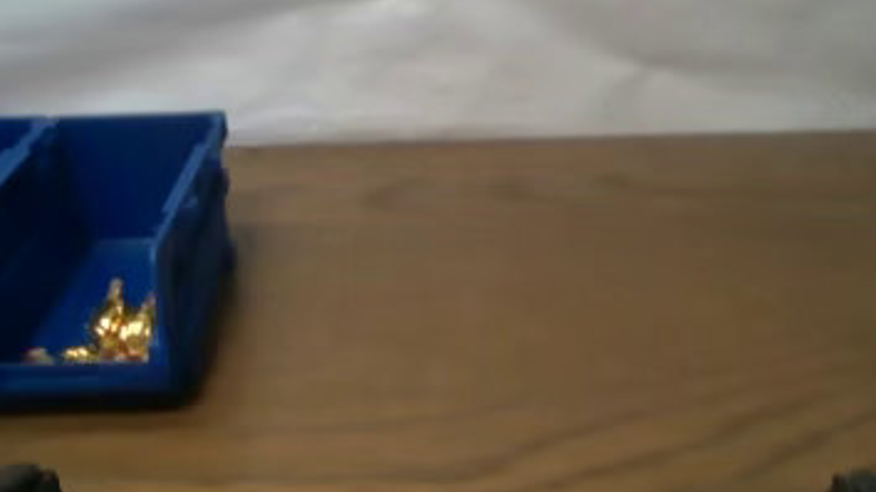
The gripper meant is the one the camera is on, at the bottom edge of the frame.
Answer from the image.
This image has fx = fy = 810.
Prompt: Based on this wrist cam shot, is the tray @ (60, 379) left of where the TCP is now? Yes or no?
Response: yes

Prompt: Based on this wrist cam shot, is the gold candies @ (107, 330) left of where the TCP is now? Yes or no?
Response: yes

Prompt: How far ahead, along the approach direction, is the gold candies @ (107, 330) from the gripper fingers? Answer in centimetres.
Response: 24.4cm

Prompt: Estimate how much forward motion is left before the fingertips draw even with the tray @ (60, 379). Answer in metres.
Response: 0.191m

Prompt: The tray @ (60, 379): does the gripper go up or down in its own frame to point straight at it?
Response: down

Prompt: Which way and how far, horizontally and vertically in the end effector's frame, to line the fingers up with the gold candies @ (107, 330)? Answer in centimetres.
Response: 17.1cm left and 15.6cm down

